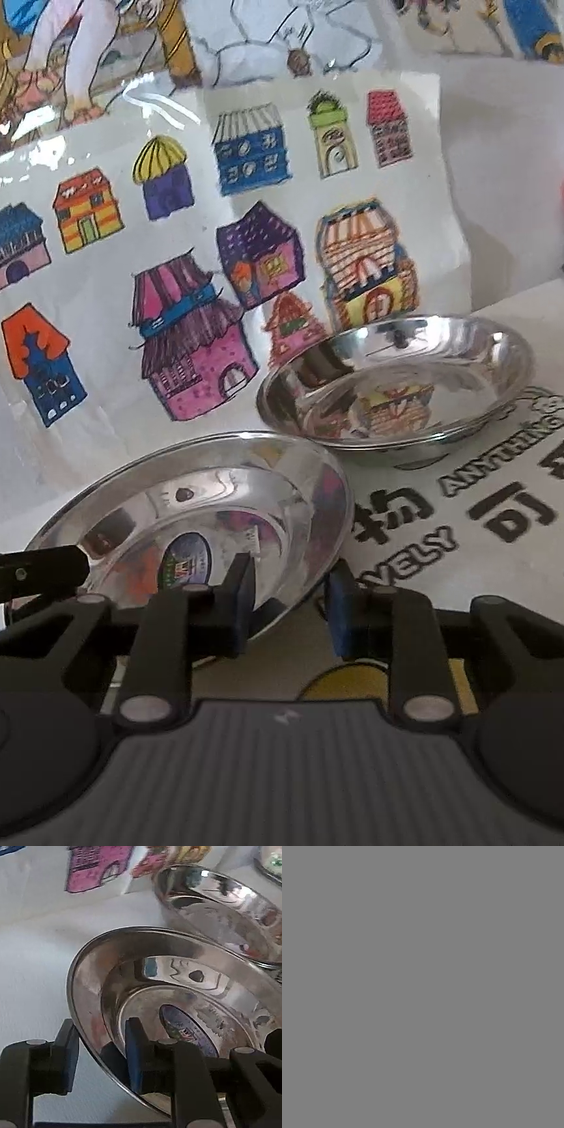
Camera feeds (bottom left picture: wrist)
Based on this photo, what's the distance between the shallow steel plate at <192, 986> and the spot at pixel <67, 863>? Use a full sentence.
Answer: Going straight from the shallow steel plate at <192, 986> to the spot at pixel <67, 863> covers 132 millimetres.
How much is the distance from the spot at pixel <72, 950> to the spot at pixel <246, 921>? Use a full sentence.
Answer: Measured point to point, the spot at pixel <72, 950> and the spot at pixel <246, 921> are 203 millimetres apart.
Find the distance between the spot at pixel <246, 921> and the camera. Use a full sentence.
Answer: The distance between the lens and the spot at pixel <246, 921> is 360 millimetres.
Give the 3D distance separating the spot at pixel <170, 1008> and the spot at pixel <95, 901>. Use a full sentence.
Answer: The distance separating the spot at pixel <170, 1008> and the spot at pixel <95, 901> is roughly 139 millimetres.
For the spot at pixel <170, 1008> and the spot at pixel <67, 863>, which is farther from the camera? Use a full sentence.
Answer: Of the spot at pixel <170, 1008> and the spot at pixel <67, 863>, the one farther from the camera is the spot at pixel <67, 863>.
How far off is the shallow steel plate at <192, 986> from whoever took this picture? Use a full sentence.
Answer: The shallow steel plate at <192, 986> is at a depth of 230 millimetres.
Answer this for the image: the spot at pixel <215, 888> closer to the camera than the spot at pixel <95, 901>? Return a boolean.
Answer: false
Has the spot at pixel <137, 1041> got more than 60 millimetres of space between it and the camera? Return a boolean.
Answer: true
